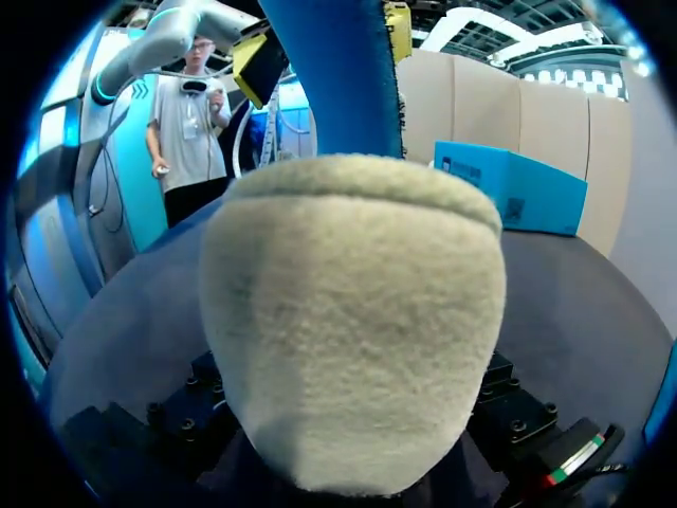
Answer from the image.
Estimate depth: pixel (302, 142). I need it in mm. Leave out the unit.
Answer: 1823
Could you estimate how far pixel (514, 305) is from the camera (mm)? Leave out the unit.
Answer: 172
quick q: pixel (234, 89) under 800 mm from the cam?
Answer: No
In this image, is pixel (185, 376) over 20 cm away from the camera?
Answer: No
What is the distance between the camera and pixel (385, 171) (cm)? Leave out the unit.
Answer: 4.2
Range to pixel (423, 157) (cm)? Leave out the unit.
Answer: 178.7
